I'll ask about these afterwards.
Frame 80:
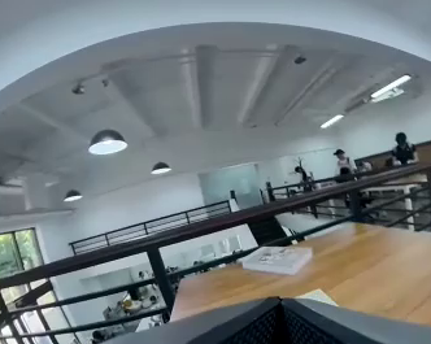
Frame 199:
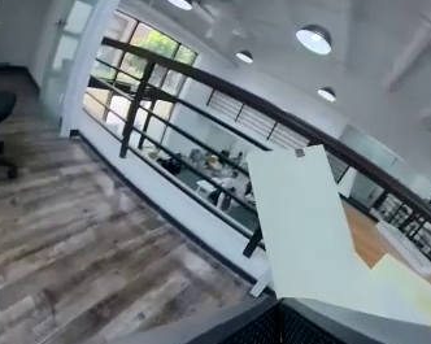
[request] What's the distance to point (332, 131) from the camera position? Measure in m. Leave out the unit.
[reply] 5.39
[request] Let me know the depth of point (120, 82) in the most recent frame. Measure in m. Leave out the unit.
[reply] 5.42
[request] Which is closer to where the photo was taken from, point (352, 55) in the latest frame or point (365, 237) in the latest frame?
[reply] point (365, 237) in the latest frame
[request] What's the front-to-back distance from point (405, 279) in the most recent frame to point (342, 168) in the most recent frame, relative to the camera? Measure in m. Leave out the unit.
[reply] 5.25
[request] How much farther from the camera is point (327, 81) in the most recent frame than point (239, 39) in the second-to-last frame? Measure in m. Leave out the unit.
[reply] 3.80
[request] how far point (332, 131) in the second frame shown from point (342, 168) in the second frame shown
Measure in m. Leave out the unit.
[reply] 1.25
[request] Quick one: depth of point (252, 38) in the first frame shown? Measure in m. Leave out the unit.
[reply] 1.28
